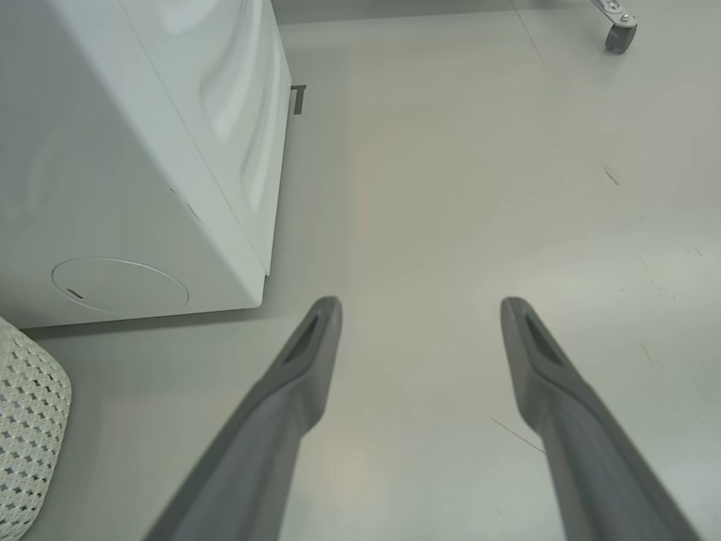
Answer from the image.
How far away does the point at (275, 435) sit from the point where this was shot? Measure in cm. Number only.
7.0
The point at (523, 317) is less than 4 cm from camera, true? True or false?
False.
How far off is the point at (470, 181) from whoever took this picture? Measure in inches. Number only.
21.9
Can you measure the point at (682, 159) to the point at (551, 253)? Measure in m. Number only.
0.284
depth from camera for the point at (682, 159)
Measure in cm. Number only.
54.6
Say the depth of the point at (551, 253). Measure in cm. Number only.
47.8
